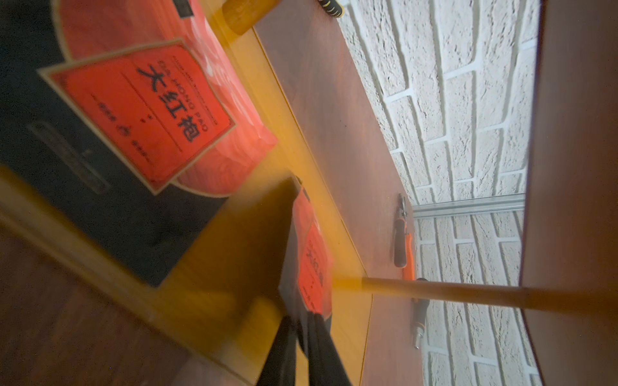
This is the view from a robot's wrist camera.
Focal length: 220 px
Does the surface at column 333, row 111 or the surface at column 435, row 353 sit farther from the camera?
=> The surface at column 435, row 353
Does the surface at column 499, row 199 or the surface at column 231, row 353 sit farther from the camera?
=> The surface at column 499, row 199
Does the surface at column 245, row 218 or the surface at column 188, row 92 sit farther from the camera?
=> The surface at column 245, row 218
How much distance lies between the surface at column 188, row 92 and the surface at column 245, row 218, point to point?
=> 56 millimetres
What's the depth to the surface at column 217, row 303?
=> 92 millimetres
